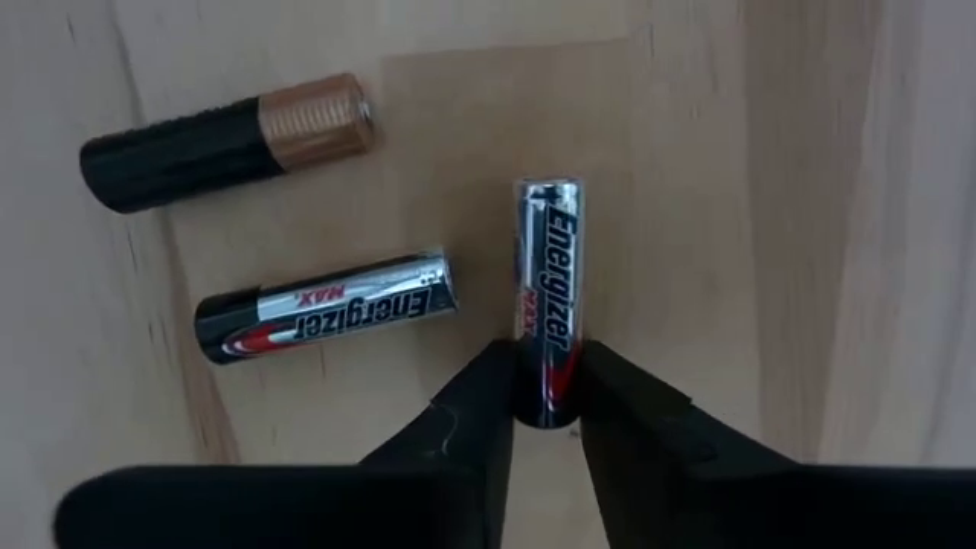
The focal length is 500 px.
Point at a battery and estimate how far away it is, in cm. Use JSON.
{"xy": [255, 321], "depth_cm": 9.1}
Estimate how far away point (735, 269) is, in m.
0.104
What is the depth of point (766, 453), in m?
0.061
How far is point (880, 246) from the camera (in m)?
0.104
